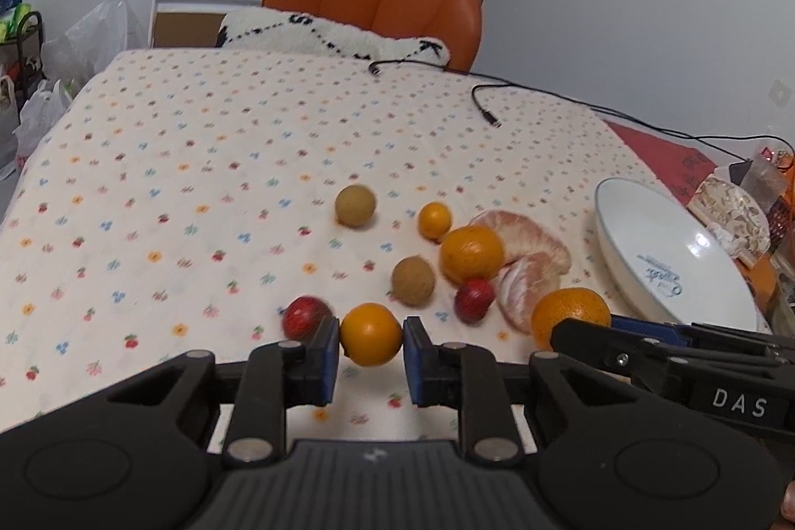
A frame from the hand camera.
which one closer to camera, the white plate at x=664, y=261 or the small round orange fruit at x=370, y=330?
The small round orange fruit.
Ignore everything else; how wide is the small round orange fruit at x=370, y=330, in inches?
0.9 in.
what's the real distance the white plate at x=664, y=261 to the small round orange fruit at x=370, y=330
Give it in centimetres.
34.4 cm.
